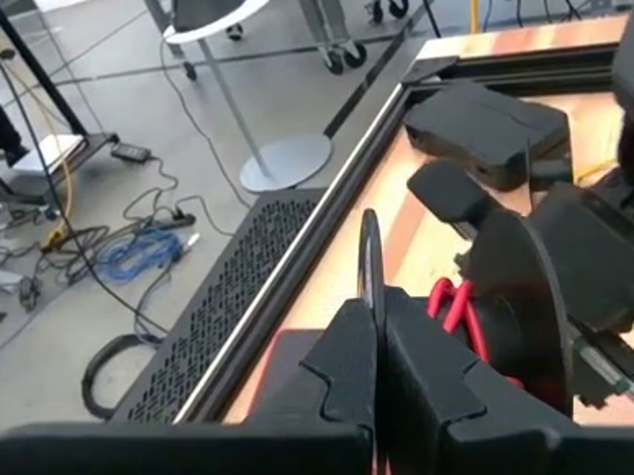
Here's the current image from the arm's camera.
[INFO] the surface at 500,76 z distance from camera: 603 millimetres
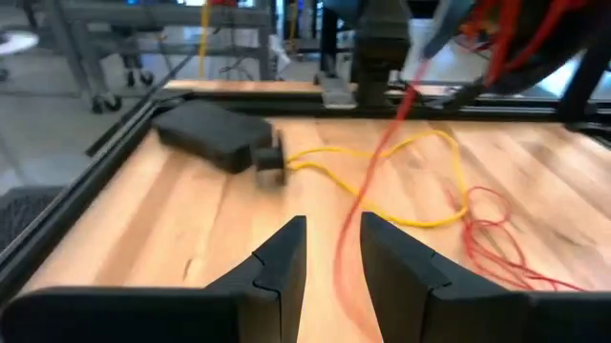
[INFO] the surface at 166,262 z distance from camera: 279 millimetres
